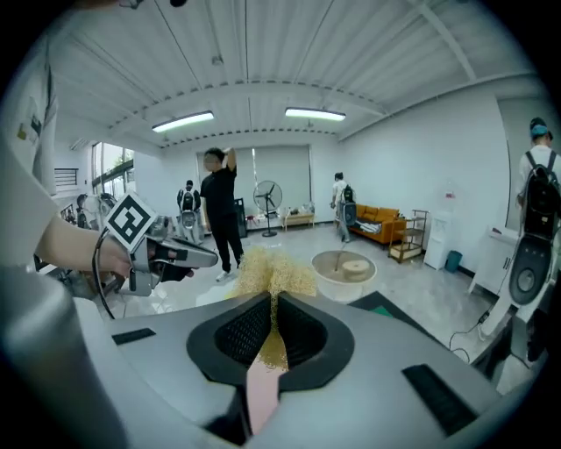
[request] So which is further, the spot at (383, 172) or the spot at (376, 262)?
[reply] The spot at (383, 172).
[request] Depth reading at the spot at (232, 156)? No need to be exact. Don't use digits.
[reply] One hundred twenty-five centimetres.
[request] How far off is the spot at (308, 147) from whoever took this picture? No need to be exact. Don't use digits.
[reply] Three hundred fifty centimetres.
